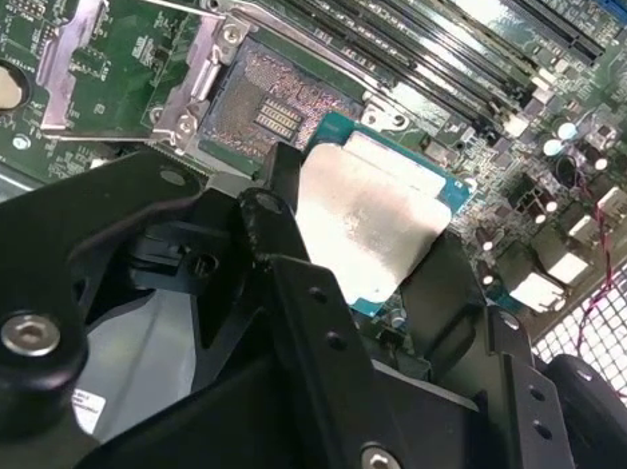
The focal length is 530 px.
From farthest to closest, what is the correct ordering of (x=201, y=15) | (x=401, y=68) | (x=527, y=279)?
(x=527, y=279) > (x=401, y=68) > (x=201, y=15)

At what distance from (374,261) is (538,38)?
0.456 feet

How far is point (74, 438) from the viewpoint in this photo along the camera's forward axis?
0.062 meters

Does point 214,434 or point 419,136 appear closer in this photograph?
point 214,434

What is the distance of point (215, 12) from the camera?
0.212 metres

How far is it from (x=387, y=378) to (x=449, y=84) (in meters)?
0.177

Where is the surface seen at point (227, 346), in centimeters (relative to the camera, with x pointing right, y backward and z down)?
(-1.5, -9.6, 2.0)

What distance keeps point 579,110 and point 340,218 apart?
158mm

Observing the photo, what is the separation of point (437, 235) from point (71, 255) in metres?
0.096

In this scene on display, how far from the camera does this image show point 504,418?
84 mm

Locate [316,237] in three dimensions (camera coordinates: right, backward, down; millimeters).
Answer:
(1, -144, 1)

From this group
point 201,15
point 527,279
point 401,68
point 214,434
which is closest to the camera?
point 214,434

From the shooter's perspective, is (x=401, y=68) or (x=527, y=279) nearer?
(x=401, y=68)

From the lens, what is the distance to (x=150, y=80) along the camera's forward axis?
0.237m

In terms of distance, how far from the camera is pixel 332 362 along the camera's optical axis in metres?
0.073

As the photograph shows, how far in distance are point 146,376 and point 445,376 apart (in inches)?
5.60

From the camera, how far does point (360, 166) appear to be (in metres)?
0.134

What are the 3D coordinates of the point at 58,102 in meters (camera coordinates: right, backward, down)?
(-0.090, -0.189, -0.047)

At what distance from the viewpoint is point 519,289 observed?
0.256 m

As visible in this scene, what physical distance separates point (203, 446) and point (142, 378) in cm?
16.4

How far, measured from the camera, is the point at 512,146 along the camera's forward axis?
24.7cm

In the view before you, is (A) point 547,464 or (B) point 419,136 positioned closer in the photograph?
(A) point 547,464

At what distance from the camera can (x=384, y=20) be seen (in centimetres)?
21.9
